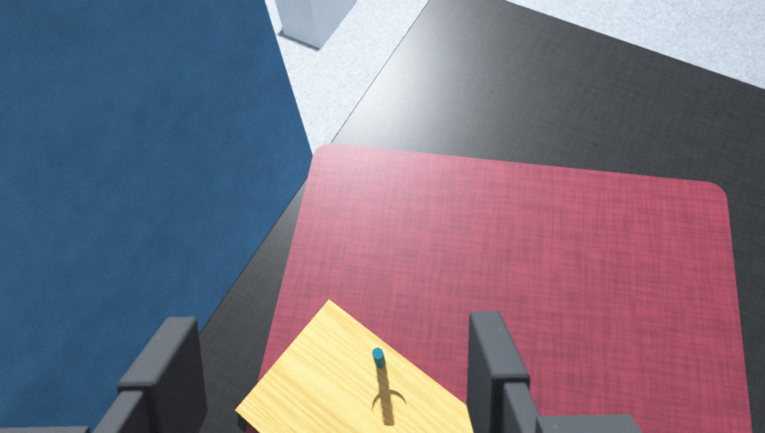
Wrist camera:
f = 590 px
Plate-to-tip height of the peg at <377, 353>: 37 millimetres
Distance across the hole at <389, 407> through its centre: 29 millimetres
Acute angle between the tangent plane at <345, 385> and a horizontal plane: 0°
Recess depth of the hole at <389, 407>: 3 millimetres
